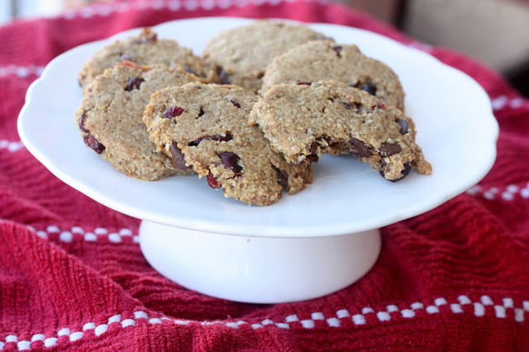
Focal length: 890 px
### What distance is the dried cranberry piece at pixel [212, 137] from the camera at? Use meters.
About 0.368 metres

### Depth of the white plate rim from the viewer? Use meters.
About 0.341 metres

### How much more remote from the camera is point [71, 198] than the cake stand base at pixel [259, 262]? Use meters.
About 0.067 metres

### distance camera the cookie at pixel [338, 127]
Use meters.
About 0.372 metres

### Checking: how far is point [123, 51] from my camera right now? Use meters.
About 0.434 metres

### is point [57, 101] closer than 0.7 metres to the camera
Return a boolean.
True

